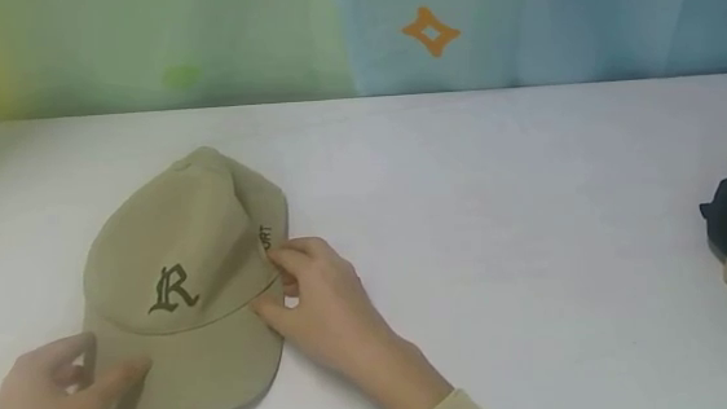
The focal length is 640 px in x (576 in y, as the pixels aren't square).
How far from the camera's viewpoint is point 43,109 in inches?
29.12

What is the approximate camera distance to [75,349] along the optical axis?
1.753ft

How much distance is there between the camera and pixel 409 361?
0.47 metres

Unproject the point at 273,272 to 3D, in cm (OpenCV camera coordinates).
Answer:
(-8.1, 6.6, 59.5)

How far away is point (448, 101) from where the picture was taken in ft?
2.38

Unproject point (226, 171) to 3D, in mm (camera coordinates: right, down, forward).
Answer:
(-125, -35, 593)

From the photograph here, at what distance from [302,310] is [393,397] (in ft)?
0.33

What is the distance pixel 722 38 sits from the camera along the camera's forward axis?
0.69 metres

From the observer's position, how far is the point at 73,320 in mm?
638

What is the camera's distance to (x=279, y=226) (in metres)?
0.63

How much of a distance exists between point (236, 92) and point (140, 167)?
14.6 centimetres

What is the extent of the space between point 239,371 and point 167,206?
0.538 ft

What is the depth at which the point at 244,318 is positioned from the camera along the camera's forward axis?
1.824ft

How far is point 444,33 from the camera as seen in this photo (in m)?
0.65

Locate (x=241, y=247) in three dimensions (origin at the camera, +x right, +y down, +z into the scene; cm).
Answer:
(-10.6, 4.0, 57.3)
